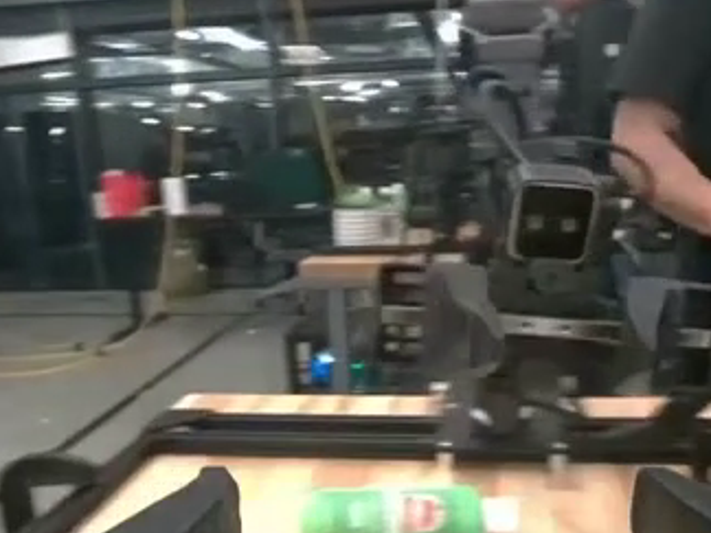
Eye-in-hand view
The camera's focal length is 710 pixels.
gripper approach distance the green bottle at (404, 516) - 14.3 in
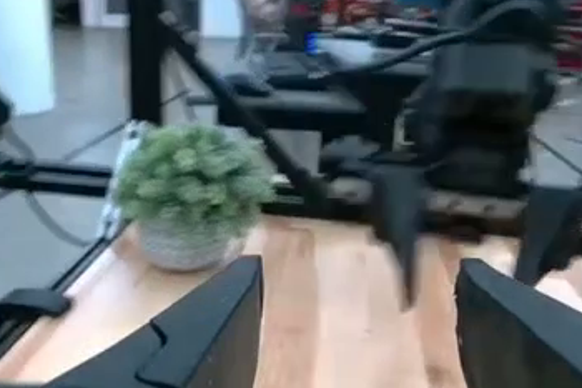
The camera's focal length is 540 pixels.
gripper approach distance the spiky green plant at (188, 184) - 14.1 in
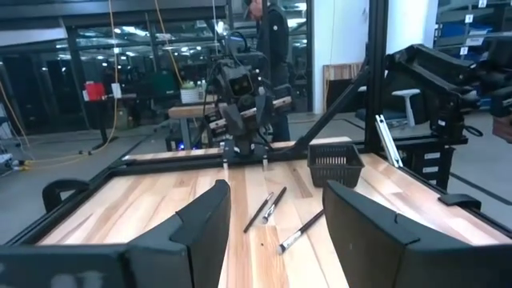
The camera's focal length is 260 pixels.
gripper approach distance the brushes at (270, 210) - 12.2 in
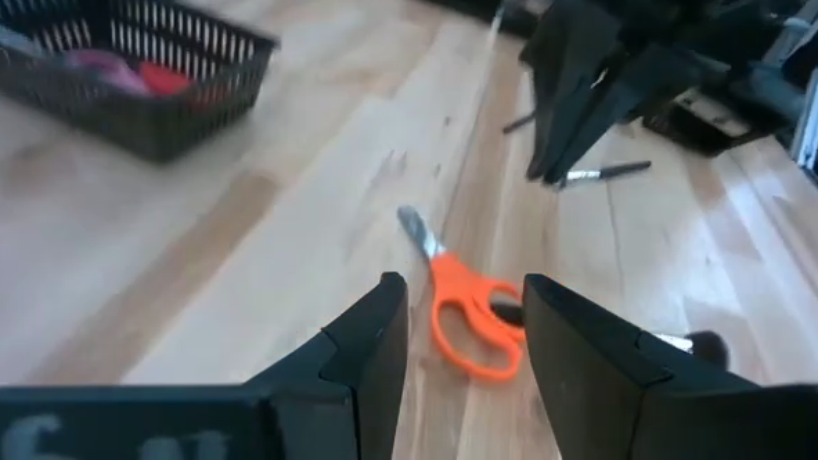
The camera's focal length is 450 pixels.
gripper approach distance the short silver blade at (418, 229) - 6.4 in
